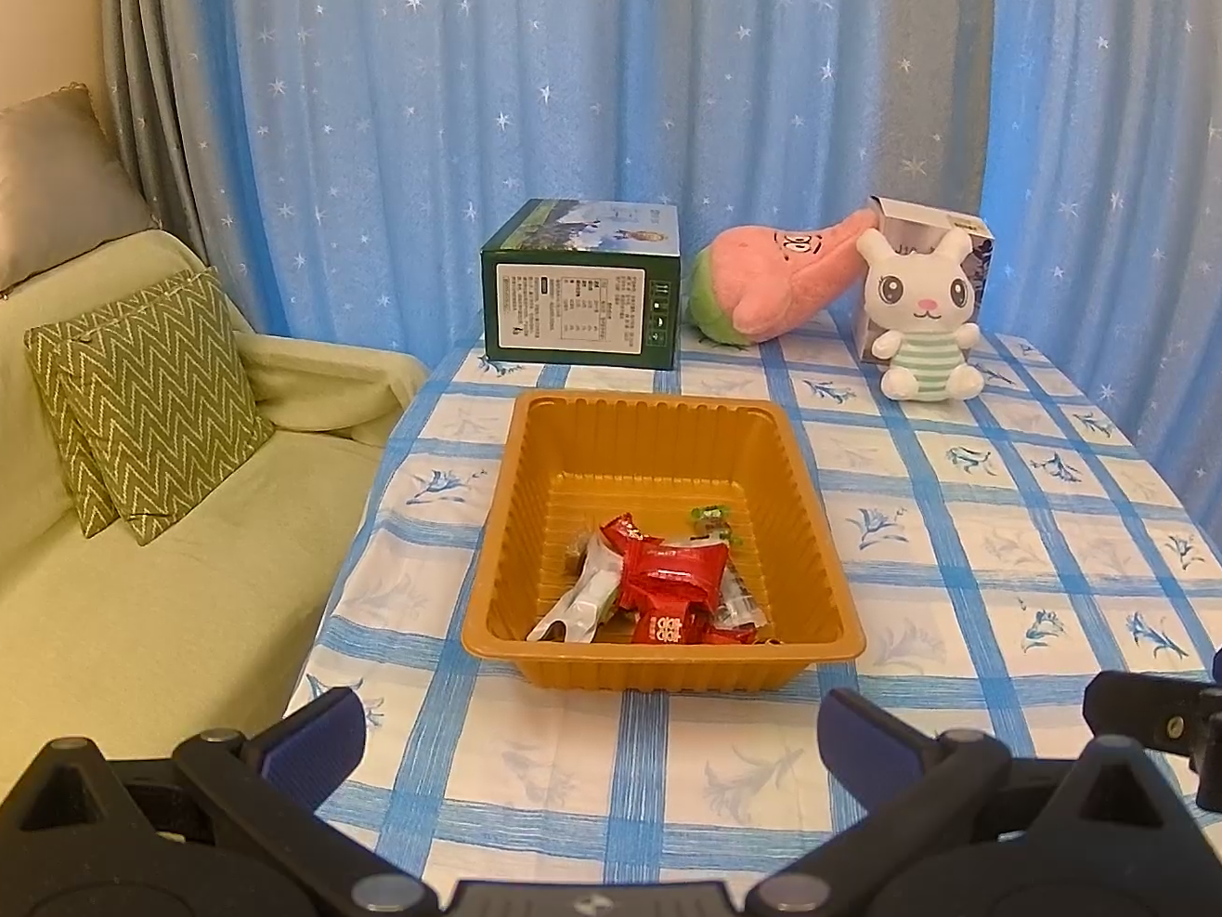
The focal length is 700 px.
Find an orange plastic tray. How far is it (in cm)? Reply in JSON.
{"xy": [582, 460], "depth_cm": 56.3}
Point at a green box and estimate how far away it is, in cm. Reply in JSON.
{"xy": [577, 276], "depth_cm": 66.6}
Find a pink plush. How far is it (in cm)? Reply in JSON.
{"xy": [758, 280], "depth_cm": 70.5}
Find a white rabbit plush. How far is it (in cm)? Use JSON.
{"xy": [917, 296], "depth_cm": 62.5}
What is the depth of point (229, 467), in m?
1.139
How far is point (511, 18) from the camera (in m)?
0.818
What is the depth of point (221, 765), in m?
0.081
